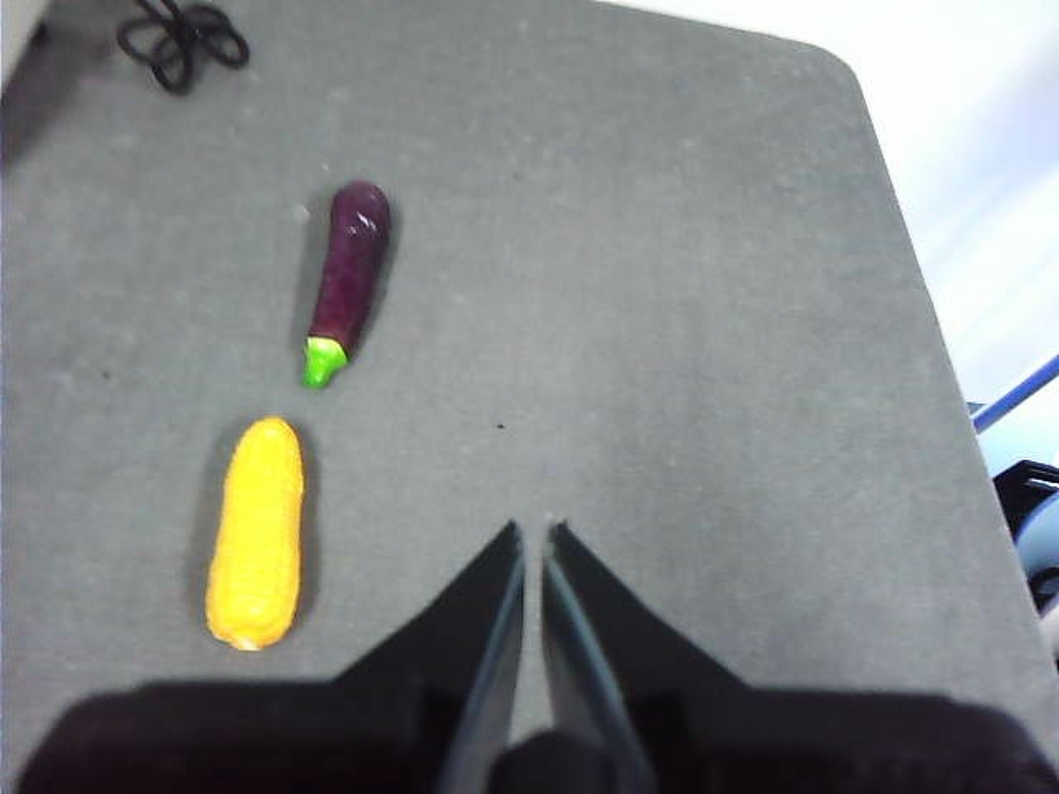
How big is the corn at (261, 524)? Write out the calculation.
True span ≈ 13.1 cm
Opposite edges: (244, 650), (277, 417)
Apparent span = √((277 - 244)² + (650 - 417)²) = 235 px
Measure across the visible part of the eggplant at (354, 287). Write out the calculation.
True span ≈ 3.3 cm
Opposite edges: (322, 282), (373, 291)
Apparent span = √((373 - 322)² + (291 - 282)²) = 52 px
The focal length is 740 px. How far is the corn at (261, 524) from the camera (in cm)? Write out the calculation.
Depth = focal length · true span / apparent span = 740 · 13.1 / 235 = 41.3 cm
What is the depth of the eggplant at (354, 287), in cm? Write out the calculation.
Depth = focal length · true span / apparent span = 740 · 3.3 / 52 = 47.0 cm
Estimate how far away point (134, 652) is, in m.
0.39
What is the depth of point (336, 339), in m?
0.48
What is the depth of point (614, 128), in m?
0.69
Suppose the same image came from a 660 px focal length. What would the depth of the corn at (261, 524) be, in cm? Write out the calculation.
Depth = focal length · true span / apparent span = 660 · 13.1 / 235 = 36.8 cm
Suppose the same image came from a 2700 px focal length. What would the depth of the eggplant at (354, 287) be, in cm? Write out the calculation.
Depth = focal length · true span / apparent span = 2700 · 3.3 / 52 = 171.3 cm
